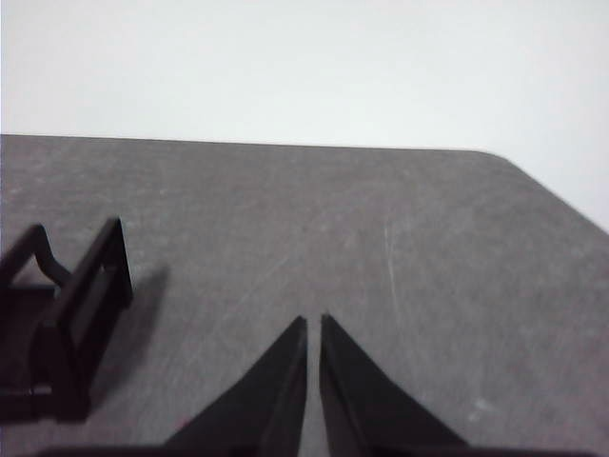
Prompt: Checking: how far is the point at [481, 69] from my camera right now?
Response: Roughly 69.7 cm

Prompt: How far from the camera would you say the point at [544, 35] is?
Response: Roughly 67.9 cm

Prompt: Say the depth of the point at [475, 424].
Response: Roughly 27.8 cm

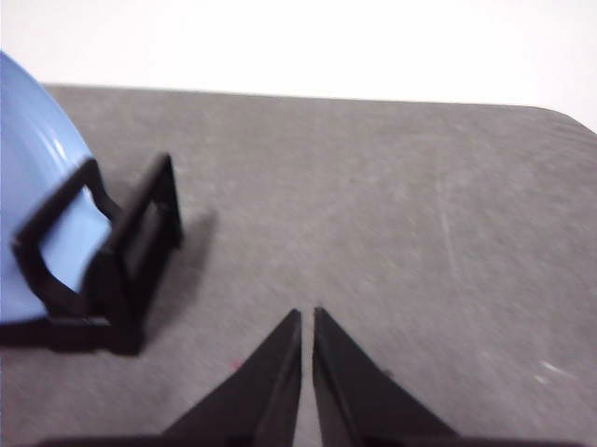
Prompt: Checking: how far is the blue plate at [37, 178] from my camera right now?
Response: Roughly 30.6 cm

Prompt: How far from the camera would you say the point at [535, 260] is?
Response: Roughly 35.3 cm

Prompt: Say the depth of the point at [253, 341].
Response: Roughly 26.6 cm

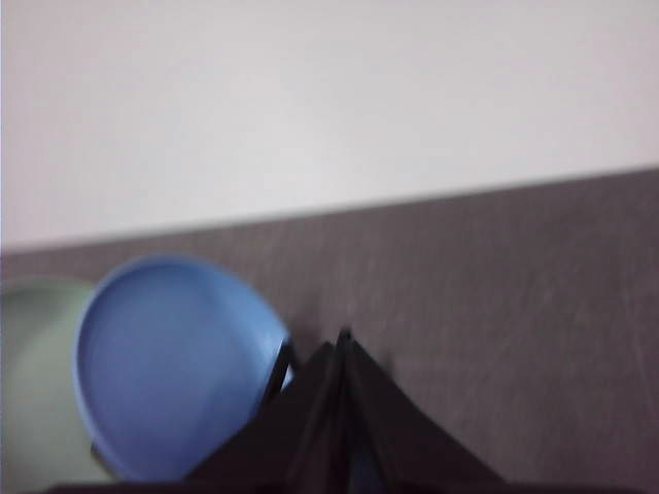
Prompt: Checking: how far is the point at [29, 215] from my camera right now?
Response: Roughly 91.2 cm

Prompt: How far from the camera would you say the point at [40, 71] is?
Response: Roughly 74.7 cm

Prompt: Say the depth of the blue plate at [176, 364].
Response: Roughly 35.3 cm

